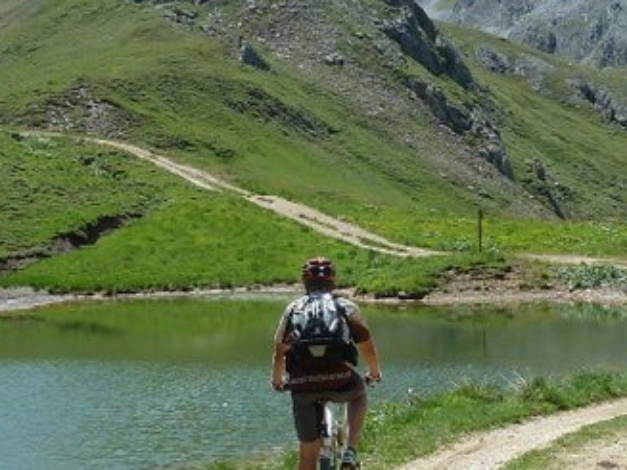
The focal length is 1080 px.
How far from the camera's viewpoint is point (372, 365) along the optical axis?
14.0 meters

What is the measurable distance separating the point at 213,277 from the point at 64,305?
10.8 metres

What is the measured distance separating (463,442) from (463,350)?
24.1 meters

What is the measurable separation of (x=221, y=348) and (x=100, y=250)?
31.2 m

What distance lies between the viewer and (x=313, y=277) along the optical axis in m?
13.6

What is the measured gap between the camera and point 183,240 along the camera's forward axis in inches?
3079

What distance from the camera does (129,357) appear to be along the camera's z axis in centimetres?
4389

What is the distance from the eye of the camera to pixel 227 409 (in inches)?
1251

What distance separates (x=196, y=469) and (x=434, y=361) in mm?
19108

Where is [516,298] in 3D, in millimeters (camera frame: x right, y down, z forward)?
(12109, 3775, 64486)

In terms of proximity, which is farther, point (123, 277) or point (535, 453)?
point (123, 277)

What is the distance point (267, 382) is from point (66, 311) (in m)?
27.9

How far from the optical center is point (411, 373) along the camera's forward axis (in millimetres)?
39008

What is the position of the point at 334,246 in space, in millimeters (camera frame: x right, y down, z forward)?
(1534, 842, 78518)

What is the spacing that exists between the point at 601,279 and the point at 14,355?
121ft

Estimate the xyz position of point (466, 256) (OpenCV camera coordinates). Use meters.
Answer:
(9.83, 1.36, 69.33)

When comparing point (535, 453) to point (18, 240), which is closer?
point (535, 453)

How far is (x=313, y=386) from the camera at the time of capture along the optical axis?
13270 millimetres

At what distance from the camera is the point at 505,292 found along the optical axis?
65420 mm

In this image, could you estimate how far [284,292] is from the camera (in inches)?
2716
